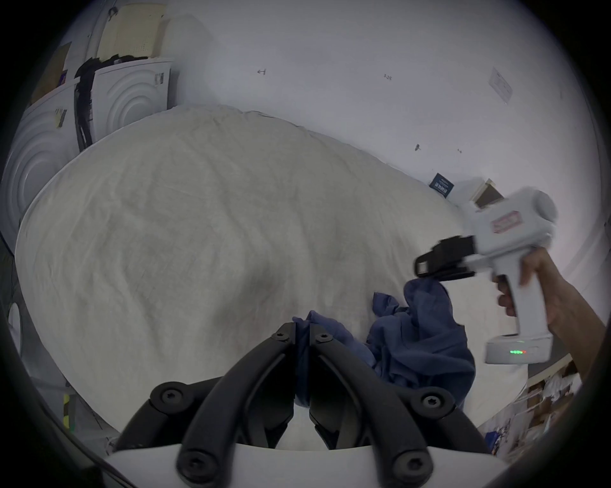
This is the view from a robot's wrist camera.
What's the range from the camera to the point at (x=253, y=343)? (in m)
The point at (x=253, y=343) sits about 0.168 m away.

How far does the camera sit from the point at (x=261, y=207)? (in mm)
That's 299 mm.

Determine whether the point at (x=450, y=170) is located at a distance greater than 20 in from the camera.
yep

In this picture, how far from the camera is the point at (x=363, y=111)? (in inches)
About 30.3 in from the camera.

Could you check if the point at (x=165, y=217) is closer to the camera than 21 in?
yep

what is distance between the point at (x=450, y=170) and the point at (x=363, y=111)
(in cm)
Straight line: 68.0 cm.

